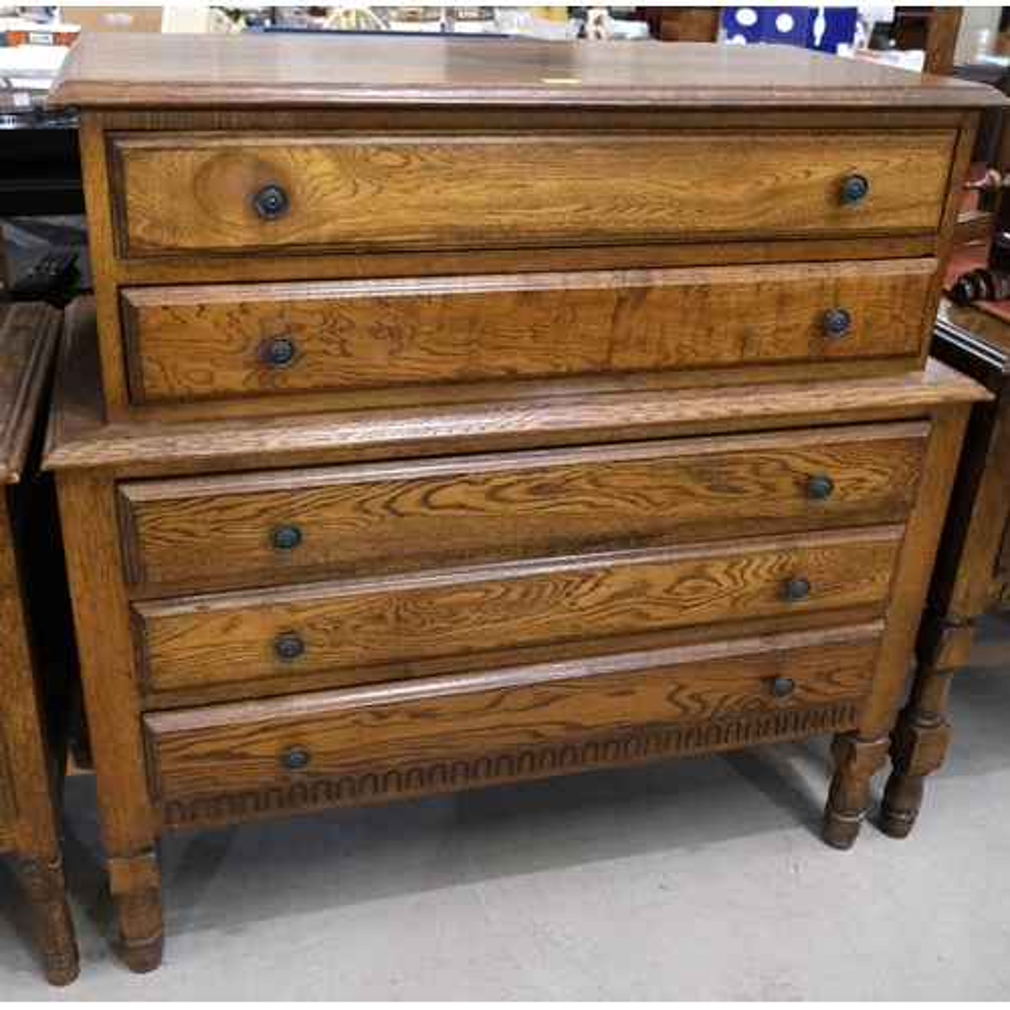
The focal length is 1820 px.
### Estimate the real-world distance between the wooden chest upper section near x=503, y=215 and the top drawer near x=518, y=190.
2.7 cm

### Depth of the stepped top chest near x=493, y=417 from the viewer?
180.4 cm

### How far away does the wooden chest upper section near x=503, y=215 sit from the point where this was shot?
173.3 cm

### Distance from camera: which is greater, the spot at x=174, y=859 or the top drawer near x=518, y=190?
the spot at x=174, y=859

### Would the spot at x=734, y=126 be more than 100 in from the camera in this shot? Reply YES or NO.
NO

